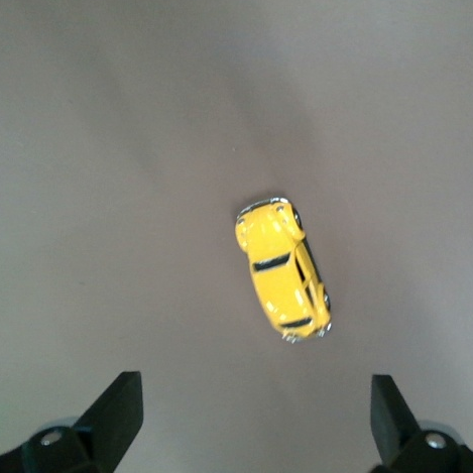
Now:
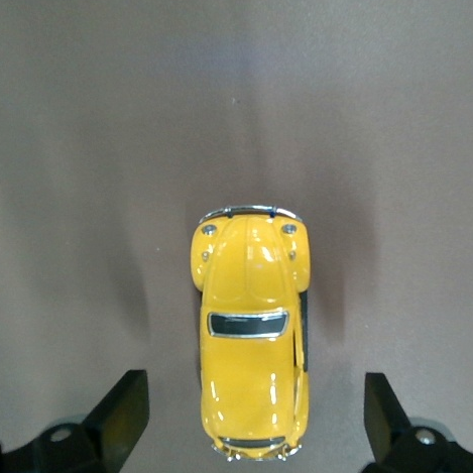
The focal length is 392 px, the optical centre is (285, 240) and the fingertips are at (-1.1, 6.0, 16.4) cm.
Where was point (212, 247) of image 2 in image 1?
[245, 229]
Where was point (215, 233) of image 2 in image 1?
[244, 222]
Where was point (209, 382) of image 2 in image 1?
[263, 297]
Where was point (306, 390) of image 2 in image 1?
[319, 291]
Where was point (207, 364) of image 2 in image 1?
[259, 288]
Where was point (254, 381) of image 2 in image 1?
[284, 290]
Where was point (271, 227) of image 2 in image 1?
[271, 210]
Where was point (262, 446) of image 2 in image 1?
[304, 324]
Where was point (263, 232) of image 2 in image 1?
[267, 214]
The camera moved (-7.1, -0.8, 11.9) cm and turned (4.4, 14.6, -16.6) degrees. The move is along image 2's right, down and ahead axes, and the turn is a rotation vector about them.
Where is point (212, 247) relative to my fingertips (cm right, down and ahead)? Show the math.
Match in image 1: (245, 229)
Lens distortion: small
Without the rotation = (245, 229) rotated by (-4.4, -14.6, 16.6) degrees = (141, 232)
Shift in x = 141 - 212 = -71 px
Pixels from centre = 141 - 285 = -144 px
Depth = (focal length * move right - pixels from centre * move ahead) / shift = (392 * (-7.1) - (-144) * 11.9) / (-71) = (-2783.2 - (-1713.6)) / (-71) = -1069.6 / (-71) = 15.1 cm
Right of the camera = (x - centre x) * depth / focal length = (212 - 285) * 15.1 / 392 = -2.8 cm
Down from the camera = (y - centre y) * depth / focal length = (247 - 240) * 15.1 / 392 = 0.3 cm
Offset = (right, down, depth) - fingertips = (-2.8, 0.3, 15.1) - (-1.1, 6.0, 16.4) = (-1.7, -5.7, -1.3) cm
Would the fingertips close on that exact spot? no
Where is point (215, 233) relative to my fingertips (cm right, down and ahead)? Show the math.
Match in image 1: (244, 222)
Lens distortion: small
Without the rotation = (244, 222) rotated by (-4.4, -14.6, 16.6) degrees = (142, 225)
Shift in x = 142 - 215 = -73 px
Pixels from centre = 142 - 285 = -143 px
Depth = (focal length * move right - pixels from centre * move ahead) / shift = (392 * (-7.1) - (-143) * 11.9) / (-73) = (-2783.2 - (-1701.7)) / (-73) = -1081.5 / (-73) = 14.8 cm
Right of the camera = (x - centre x) * depth / focal length = (215 - 285) * 14.8 / 392 = -2.6 cm
Down from the camera = (y - centre y) * depth / focal length = (233 - 240) * 14.8 / 392 = -0.3 cm
Offset = (right, down, depth) - fingertips = (-2.6, -0.3, 14.8) - (-1.1, 6.0, 16.4) = (-1.5, -6.3, -1.6) cm
Would the fingertips close on that exact spot? no
